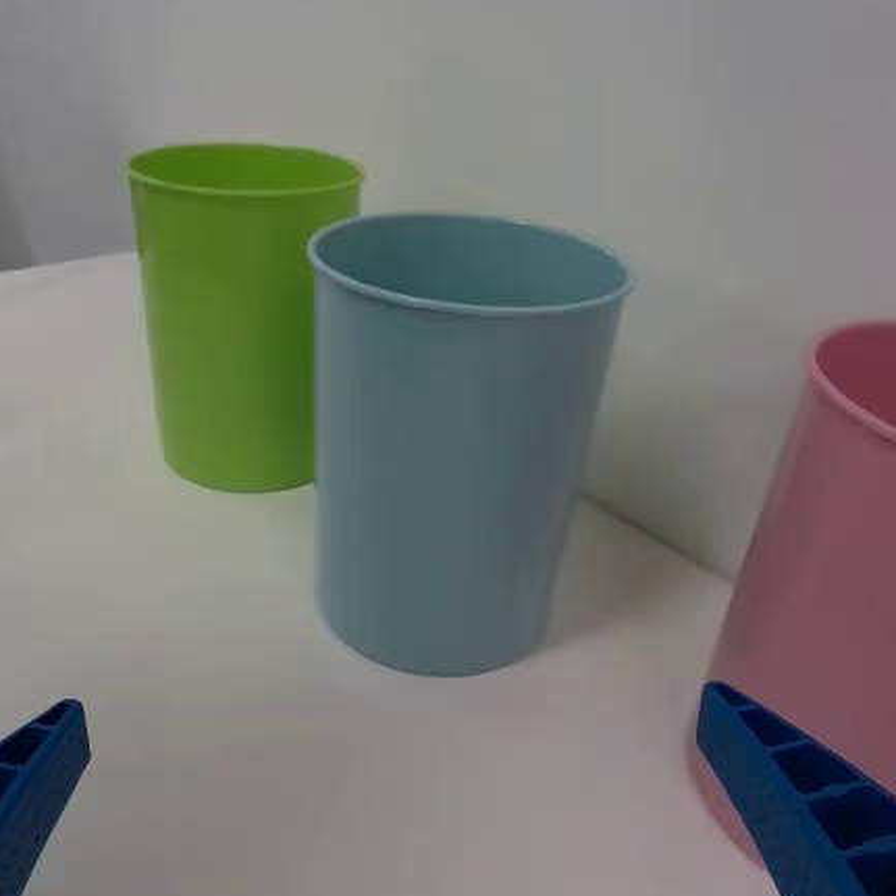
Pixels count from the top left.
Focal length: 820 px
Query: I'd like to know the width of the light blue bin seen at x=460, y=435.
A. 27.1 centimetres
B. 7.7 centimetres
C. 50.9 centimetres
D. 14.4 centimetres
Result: D
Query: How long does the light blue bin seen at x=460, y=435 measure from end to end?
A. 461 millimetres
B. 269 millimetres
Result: B
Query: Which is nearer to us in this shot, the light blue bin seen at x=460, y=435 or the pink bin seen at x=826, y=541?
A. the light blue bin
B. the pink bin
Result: B
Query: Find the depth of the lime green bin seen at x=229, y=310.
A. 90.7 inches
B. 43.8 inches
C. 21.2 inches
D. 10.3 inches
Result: C
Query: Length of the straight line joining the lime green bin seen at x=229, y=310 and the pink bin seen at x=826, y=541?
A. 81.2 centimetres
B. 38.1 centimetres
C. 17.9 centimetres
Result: B
